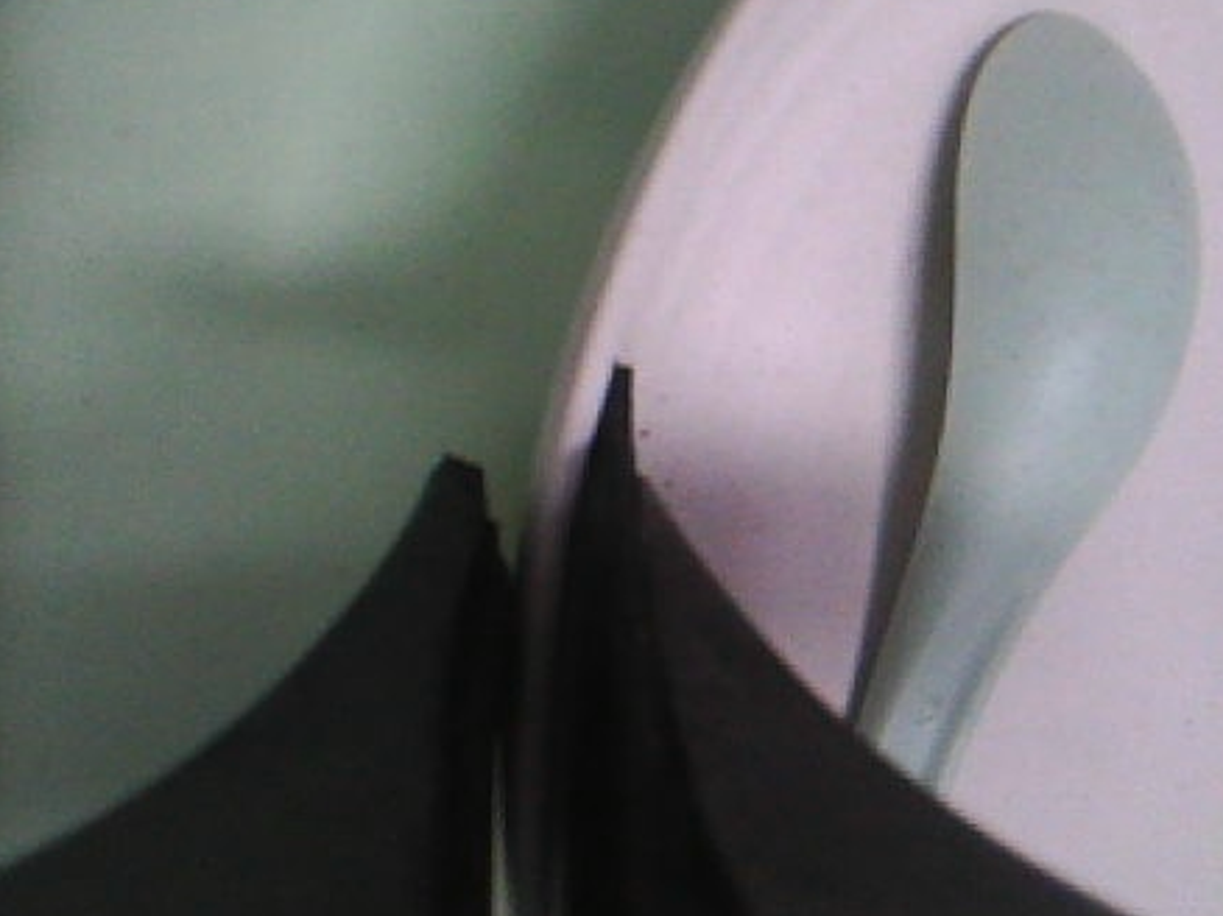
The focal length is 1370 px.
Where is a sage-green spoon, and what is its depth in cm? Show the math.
Pixel: (1076, 208)
Opposite edges: (1000, 658), (1109, 39)
Size in the image = sqrt((1109 - 1000)^2 + (658 - 39)^2) = 629 px
Real size ≈ 8.3 cm
Distance = focal length * real size / size in the image = 1370 * 8.3 / 629 = 18.1 cm
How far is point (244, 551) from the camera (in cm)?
14.7
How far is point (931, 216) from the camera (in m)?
0.173
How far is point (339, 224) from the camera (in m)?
0.154
